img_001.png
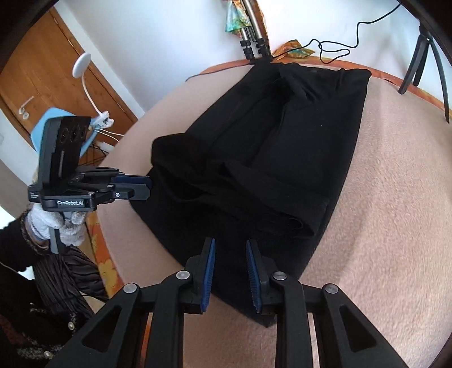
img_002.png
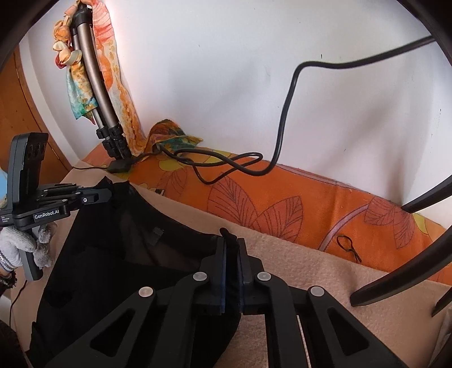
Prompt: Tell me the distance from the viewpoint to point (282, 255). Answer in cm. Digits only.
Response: 13.2

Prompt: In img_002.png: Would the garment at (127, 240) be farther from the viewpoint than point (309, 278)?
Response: Yes

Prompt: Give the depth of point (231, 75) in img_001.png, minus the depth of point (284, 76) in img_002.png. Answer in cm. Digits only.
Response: 26.3

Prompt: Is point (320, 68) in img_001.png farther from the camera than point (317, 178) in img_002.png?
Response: Yes

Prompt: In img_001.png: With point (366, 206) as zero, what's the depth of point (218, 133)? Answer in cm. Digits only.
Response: 11.6

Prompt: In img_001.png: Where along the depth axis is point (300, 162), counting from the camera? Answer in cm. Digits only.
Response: 15.8

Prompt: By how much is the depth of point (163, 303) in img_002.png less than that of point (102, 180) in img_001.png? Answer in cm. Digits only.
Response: 13.0

